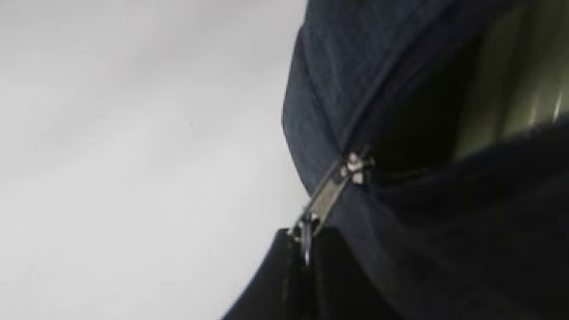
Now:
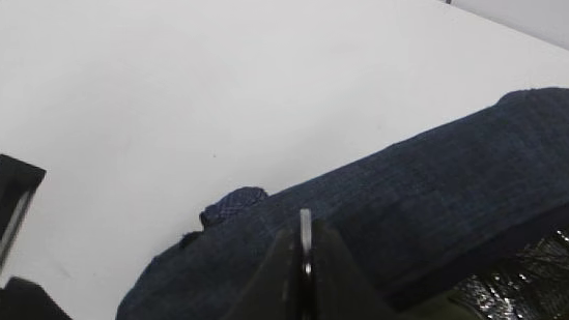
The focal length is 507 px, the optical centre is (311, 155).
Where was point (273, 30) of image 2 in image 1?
out of view
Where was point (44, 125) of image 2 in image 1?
out of view
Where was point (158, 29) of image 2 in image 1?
out of view
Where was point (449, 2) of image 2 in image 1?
out of view
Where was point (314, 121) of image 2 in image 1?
out of view
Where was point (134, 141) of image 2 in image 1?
out of view
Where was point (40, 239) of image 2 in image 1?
out of view
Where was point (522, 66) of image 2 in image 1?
out of view
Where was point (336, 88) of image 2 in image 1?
out of view
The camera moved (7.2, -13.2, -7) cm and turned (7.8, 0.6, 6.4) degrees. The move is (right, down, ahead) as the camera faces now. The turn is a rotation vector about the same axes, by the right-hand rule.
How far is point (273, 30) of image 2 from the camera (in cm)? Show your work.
Match in image 1: out of view, so can't triangulate
Depth ≈ 51.3 cm
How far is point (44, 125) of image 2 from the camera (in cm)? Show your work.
Match in image 1: out of view, so can't triangulate
Depth ≈ 45.5 cm
